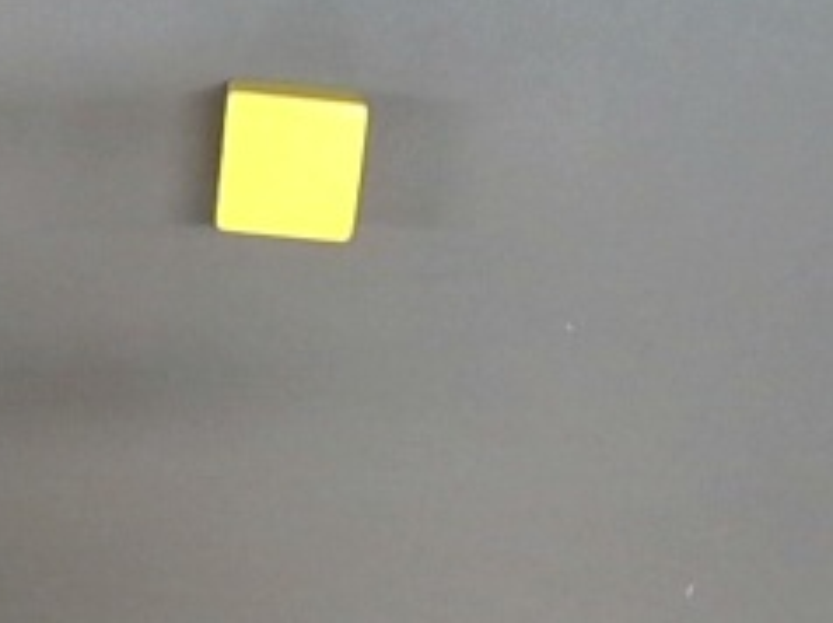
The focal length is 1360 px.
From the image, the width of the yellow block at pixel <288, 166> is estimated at 5.1 centimetres.
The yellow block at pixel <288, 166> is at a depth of 48.2 centimetres.
